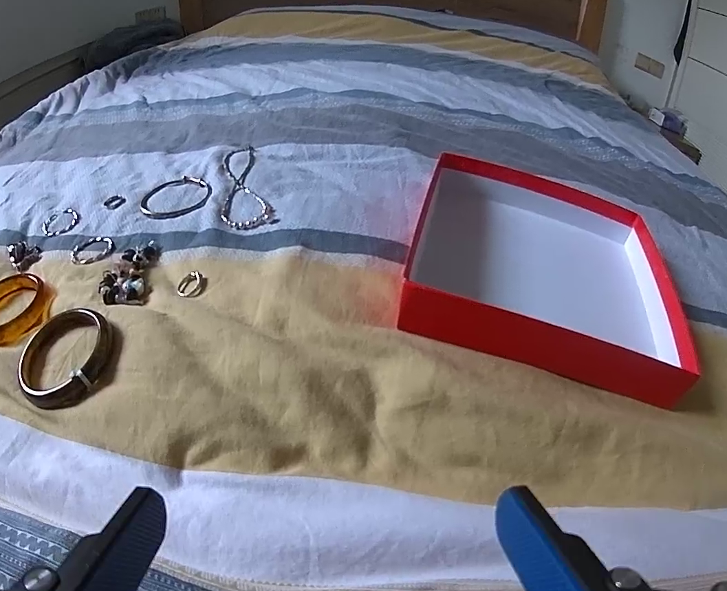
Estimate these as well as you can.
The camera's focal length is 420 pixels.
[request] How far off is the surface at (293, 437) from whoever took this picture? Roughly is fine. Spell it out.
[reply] Twenty centimetres.
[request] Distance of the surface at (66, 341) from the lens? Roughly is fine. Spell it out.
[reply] Twenty-three centimetres.
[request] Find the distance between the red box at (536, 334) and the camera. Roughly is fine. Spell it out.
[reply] Twenty-two centimetres.
